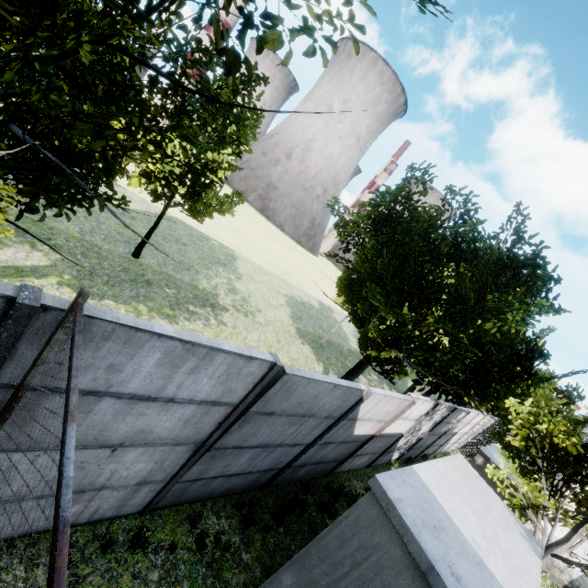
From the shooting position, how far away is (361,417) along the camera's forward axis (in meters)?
7.11

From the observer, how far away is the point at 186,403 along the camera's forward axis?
12.7 ft

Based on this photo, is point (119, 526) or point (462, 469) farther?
point (462, 469)

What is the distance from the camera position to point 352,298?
10766 mm

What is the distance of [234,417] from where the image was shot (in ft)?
14.9

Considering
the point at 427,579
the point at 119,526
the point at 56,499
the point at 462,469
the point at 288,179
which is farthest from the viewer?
the point at 288,179

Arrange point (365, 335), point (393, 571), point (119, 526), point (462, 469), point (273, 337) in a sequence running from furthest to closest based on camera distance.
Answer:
point (273, 337)
point (365, 335)
point (462, 469)
point (119, 526)
point (393, 571)

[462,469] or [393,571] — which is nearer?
[393,571]

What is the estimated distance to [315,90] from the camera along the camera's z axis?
72875 mm

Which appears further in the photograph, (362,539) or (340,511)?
(340,511)

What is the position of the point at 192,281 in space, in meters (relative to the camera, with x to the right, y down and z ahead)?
(-4.82, -0.59, 13.95)

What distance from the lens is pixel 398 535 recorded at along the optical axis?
12.6 ft

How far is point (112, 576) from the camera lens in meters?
4.21

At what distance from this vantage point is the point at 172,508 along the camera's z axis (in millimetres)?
5465

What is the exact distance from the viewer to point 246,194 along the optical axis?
68688 millimetres

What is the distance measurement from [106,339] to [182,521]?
462 cm

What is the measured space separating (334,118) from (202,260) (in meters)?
68.5

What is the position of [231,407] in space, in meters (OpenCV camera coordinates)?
(-0.94, 1.70, 4.41)

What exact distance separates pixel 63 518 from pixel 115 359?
6.27ft

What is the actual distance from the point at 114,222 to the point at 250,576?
44.7ft

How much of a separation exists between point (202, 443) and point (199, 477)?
1.06 metres

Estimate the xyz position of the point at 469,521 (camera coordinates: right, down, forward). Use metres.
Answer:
(3.05, 3.94, 5.09)

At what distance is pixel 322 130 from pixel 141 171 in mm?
71601
